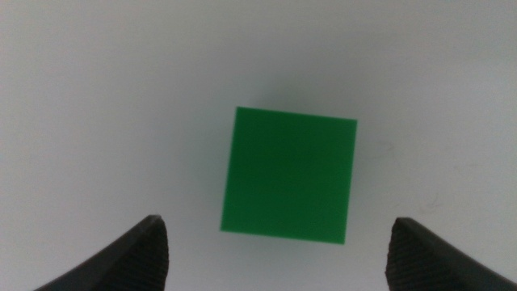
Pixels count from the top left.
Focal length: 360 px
Operator: How broad is the green cube?
Robot: It's about 51 mm across.
